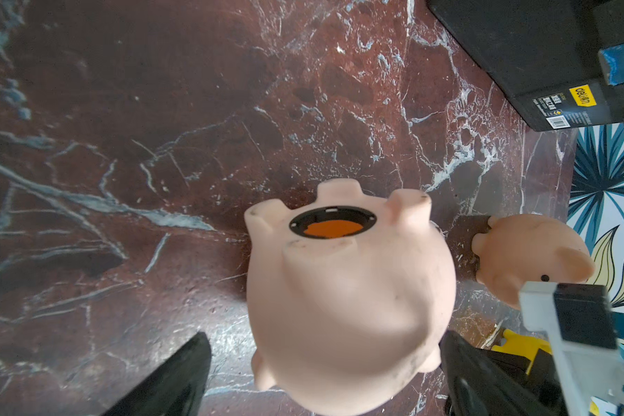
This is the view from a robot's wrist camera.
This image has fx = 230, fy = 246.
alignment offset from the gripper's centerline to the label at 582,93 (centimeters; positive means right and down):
(+31.8, -7.6)
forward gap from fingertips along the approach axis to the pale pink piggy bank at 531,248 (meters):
0.151
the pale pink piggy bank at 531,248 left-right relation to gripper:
right
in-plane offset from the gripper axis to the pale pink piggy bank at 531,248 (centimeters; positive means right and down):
(+23.0, +6.7)
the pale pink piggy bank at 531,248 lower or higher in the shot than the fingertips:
higher
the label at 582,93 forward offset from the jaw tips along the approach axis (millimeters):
255
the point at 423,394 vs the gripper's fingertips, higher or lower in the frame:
lower
